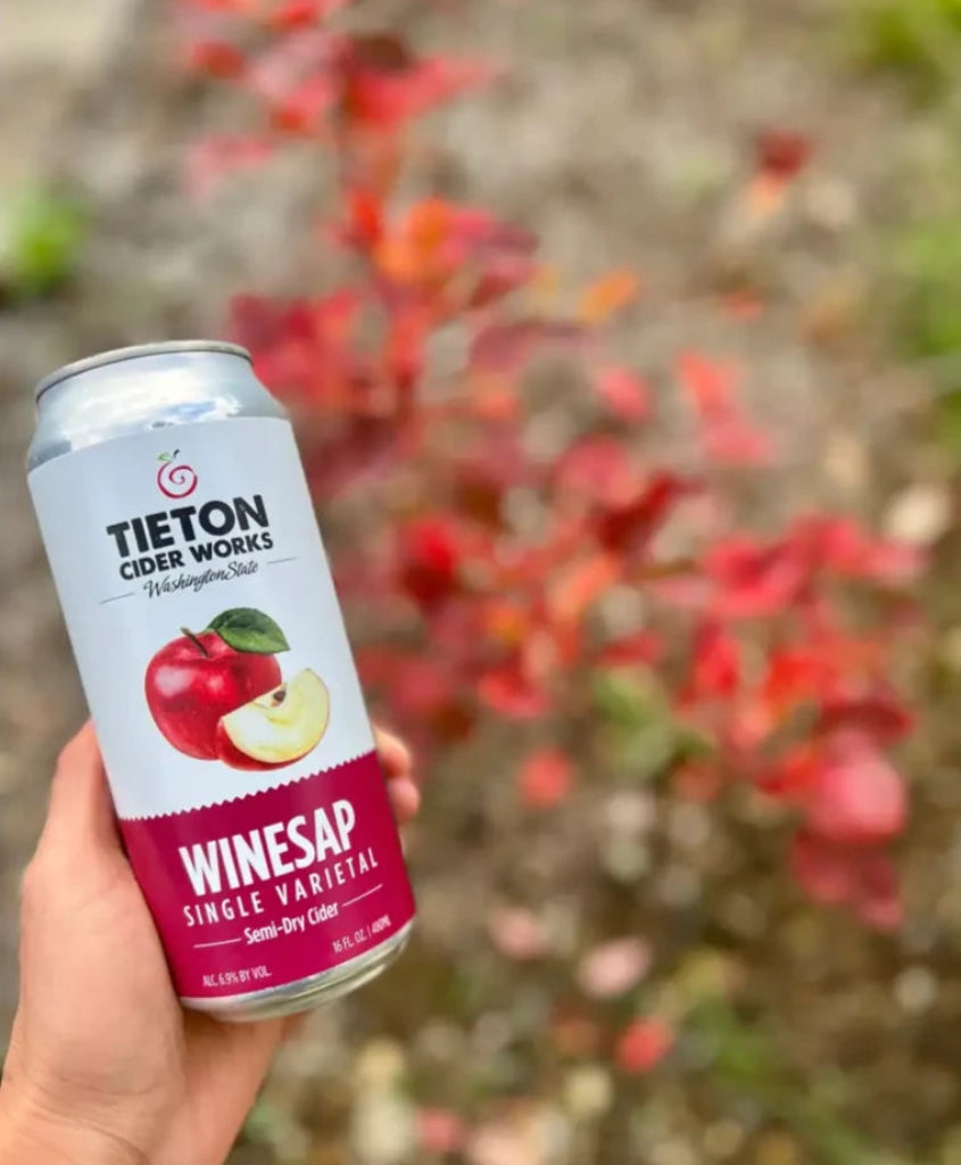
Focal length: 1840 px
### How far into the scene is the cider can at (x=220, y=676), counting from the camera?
17.4 inches or so.

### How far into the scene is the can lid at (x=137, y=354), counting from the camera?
17.6 inches or so.

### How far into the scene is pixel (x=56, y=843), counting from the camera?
18.8 inches or so.

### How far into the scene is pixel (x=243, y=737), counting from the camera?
17.6 inches or so.

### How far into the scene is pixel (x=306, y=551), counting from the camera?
18.1 inches or so.

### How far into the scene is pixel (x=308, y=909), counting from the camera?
17.8 inches or so.

